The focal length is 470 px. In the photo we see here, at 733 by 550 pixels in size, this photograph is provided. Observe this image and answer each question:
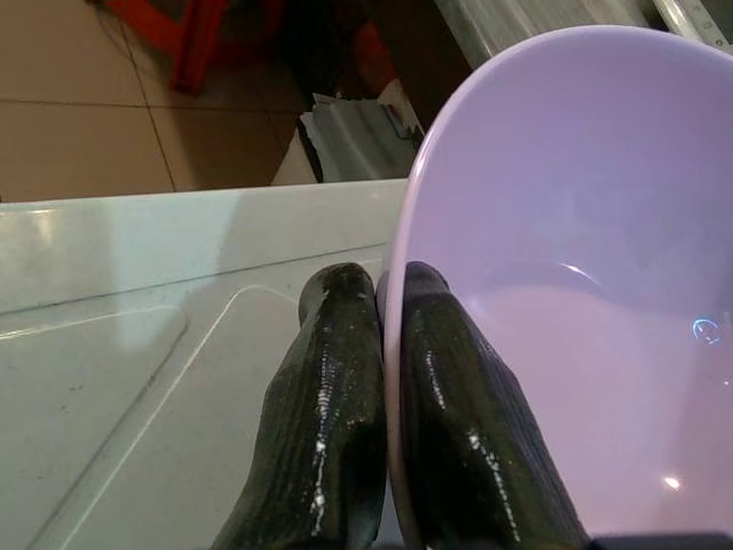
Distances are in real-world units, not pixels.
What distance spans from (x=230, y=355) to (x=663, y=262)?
0.138 meters

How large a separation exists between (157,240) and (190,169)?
0.904 m

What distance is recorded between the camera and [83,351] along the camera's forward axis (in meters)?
0.115

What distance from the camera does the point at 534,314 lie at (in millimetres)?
141

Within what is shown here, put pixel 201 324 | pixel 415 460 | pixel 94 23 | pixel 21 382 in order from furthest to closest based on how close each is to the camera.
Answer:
pixel 94 23, pixel 201 324, pixel 21 382, pixel 415 460

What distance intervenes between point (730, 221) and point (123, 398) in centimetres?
17.9

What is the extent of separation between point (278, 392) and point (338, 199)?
0.406 feet

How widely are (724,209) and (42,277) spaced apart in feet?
0.630

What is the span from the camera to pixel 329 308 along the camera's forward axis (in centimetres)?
7.2

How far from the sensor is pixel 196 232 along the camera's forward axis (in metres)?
0.144

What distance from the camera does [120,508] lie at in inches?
4.18

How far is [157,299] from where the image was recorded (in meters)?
0.130

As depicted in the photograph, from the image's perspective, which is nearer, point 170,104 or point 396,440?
point 396,440

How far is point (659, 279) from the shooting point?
5.87 inches

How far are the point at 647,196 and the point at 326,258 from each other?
0.104 metres

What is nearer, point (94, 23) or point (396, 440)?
point (396, 440)

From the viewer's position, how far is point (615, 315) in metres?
0.149

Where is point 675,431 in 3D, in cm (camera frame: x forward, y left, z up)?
(14.2, -9.5, -5.1)

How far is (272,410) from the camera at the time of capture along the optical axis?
0.062 meters

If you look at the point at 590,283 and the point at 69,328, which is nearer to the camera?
the point at 69,328

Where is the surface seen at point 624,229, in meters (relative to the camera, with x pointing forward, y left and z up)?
(0.144, -0.081, 0.012)

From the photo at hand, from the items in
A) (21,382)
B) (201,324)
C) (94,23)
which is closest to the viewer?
(21,382)

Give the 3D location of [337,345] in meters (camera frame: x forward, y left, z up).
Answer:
(0.065, 0.004, -0.011)
